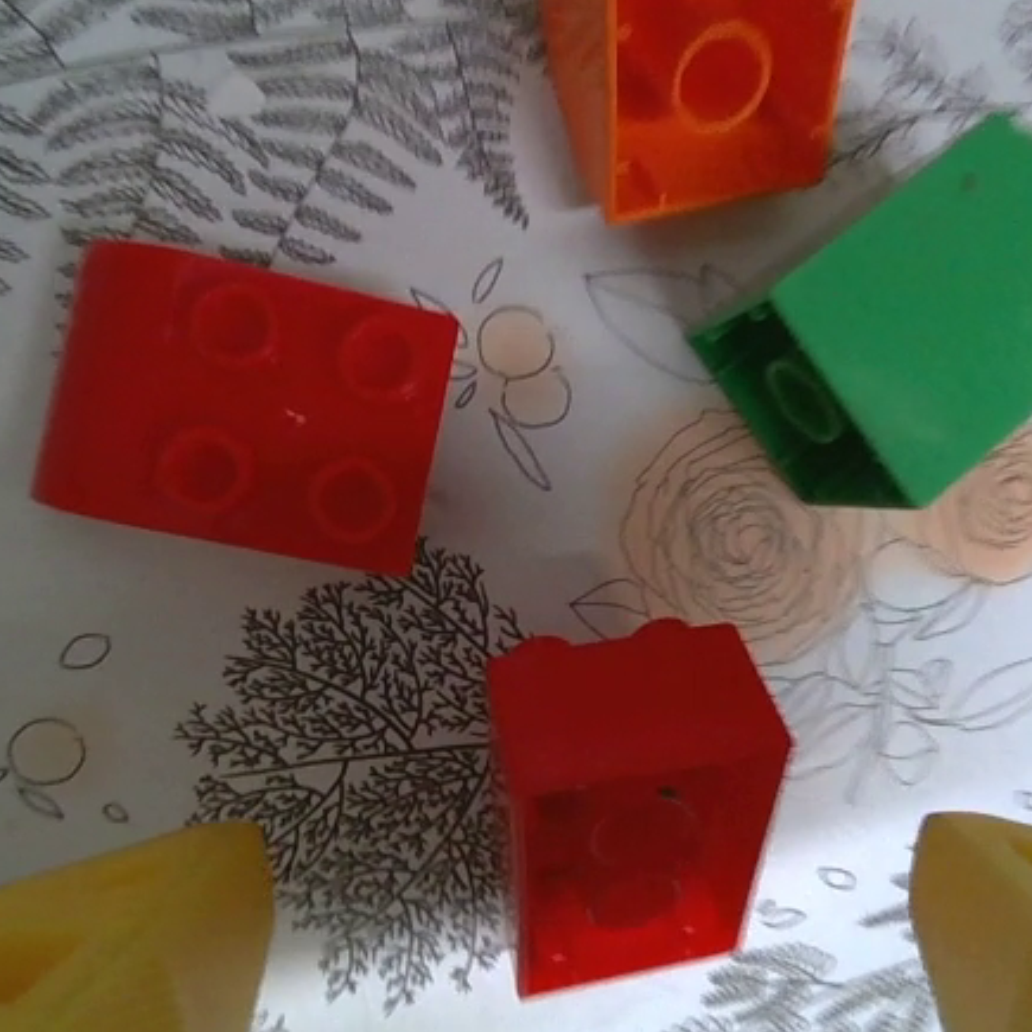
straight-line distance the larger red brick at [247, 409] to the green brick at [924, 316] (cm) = 7.8
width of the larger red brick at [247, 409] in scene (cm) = 3.0
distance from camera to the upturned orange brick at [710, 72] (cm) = 11.4
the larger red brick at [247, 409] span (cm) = 4.5
